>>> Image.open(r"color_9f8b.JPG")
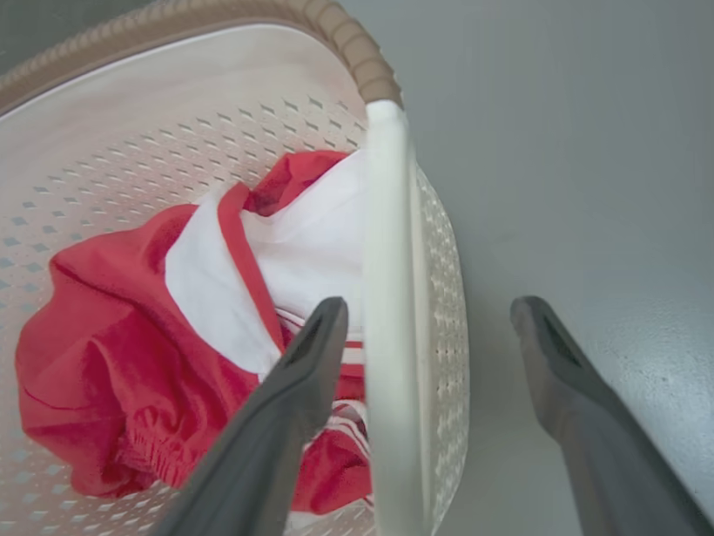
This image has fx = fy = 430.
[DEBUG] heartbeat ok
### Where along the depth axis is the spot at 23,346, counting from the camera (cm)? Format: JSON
{"value_cm": 24.8}

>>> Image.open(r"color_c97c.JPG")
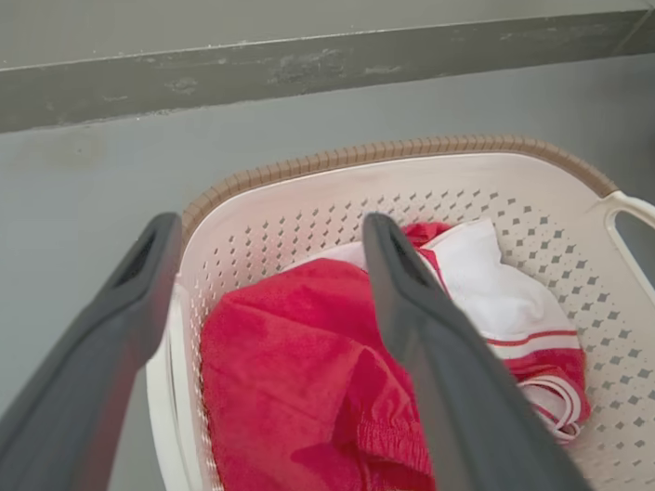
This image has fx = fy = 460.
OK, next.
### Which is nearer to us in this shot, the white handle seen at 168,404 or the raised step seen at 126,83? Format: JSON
{"value": "white handle"}

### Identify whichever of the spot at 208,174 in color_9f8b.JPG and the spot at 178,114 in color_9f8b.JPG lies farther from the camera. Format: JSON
{"value": "spot at 208,174 in color_9f8b.JPG"}

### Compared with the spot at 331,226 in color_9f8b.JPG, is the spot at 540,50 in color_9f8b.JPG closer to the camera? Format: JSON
{"value": false}

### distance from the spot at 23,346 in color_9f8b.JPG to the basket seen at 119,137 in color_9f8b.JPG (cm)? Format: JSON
{"value_cm": 12.5}

